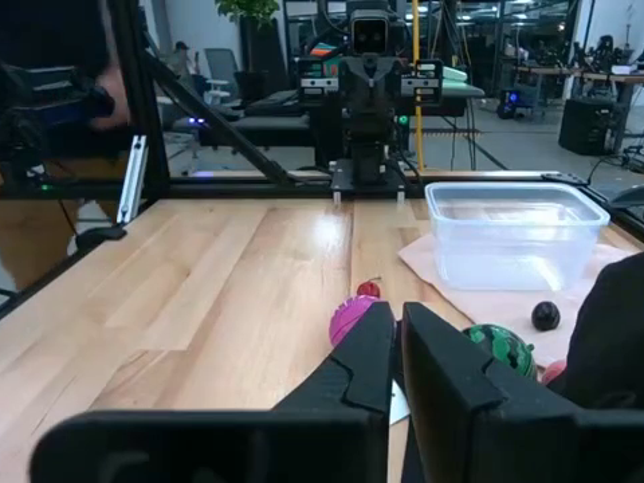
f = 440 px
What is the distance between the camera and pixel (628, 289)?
Roughly 18.5 cm.
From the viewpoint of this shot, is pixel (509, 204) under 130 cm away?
Yes.
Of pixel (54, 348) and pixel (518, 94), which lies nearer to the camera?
Pixel (54, 348).
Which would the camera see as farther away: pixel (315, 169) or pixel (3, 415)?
Pixel (315, 169).
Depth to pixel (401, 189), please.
Roughly 73.1 cm.
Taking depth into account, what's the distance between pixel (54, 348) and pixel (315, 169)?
Roughly 59.3 cm.
